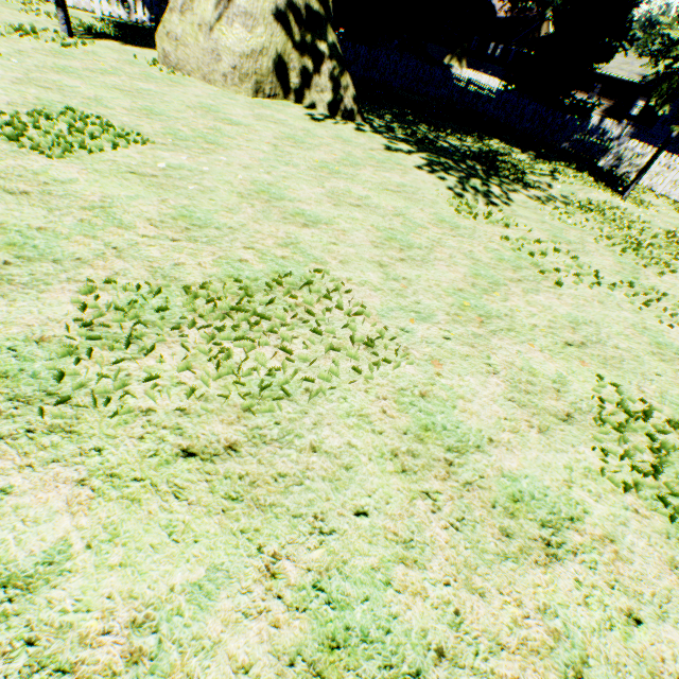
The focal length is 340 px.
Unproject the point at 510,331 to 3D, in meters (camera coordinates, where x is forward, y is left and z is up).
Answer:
(3.77, -1.90, 0.09)

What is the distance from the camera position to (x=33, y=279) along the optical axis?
2652 millimetres

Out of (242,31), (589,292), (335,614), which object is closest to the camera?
(335,614)

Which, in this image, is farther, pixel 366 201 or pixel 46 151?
pixel 366 201

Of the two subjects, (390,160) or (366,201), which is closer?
(366,201)

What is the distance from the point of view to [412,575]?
1812mm

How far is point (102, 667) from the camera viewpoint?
1325mm

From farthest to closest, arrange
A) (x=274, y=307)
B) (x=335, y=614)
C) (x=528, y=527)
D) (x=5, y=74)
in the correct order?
(x=5, y=74) > (x=274, y=307) > (x=528, y=527) > (x=335, y=614)

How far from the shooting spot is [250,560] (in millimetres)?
1688

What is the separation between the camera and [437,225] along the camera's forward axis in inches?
218

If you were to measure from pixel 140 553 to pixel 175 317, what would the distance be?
1671 mm

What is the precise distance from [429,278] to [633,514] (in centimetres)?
285

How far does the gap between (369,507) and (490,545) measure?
2.49 ft

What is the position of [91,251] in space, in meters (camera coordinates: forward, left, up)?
(3.05, 2.22, 0.79)

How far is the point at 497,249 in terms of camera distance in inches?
212

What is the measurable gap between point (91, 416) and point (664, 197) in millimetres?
19131

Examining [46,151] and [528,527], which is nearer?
[528,527]

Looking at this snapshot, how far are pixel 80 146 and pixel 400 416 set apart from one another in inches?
205

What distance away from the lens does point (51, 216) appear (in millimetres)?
3270

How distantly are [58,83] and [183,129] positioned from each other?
2501 millimetres

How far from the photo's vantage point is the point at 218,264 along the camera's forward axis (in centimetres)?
336

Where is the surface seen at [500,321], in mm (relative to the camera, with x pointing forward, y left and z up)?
(3857, -1826, 199)

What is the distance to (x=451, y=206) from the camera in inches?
250
